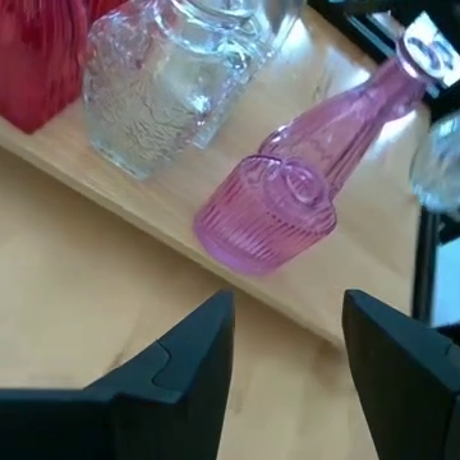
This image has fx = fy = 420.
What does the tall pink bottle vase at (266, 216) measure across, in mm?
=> 83 mm.
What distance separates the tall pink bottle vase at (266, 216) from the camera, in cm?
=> 23.1 cm.
